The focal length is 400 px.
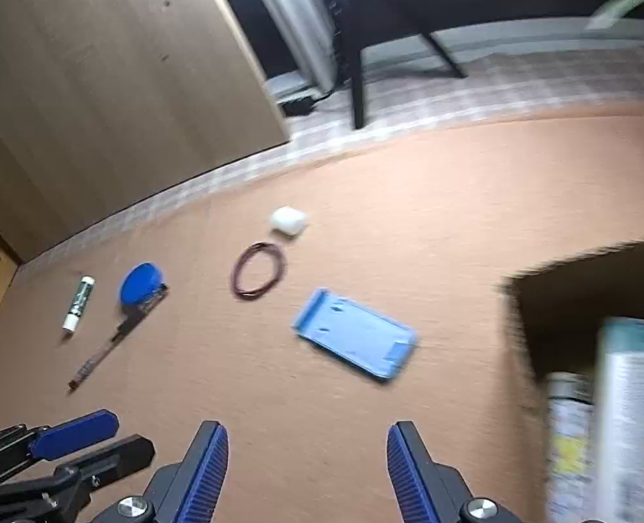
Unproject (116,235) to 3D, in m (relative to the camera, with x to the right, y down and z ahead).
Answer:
(-0.267, -0.043, 0.478)

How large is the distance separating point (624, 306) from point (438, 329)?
0.118 meters

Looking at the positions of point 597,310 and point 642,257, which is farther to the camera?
point 597,310

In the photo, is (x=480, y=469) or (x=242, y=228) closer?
(x=480, y=469)

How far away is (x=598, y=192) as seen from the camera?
0.251 metres

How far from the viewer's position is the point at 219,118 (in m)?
0.423

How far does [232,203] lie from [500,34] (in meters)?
0.408

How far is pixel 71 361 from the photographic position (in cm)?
36.2

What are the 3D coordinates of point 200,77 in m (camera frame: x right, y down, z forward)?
(-0.128, -0.205, 0.391)

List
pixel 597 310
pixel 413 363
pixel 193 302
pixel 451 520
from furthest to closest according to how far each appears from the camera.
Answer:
1. pixel 193 302
2. pixel 413 363
3. pixel 597 310
4. pixel 451 520

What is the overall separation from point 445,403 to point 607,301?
111 millimetres

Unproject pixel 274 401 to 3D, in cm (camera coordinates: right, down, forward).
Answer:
(-3.1, 9.1, 24.8)

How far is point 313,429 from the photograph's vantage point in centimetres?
22.6

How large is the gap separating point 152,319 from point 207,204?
0.140 metres

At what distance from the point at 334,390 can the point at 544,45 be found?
0.493m

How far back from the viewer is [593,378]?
0.570ft

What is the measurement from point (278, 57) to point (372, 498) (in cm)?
51.5

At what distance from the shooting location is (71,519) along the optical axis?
111 millimetres

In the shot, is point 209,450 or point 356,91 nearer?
point 209,450

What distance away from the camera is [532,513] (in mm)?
151

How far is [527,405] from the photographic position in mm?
134

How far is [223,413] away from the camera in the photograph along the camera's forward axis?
0.841 feet

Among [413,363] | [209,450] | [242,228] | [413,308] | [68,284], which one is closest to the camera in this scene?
[209,450]
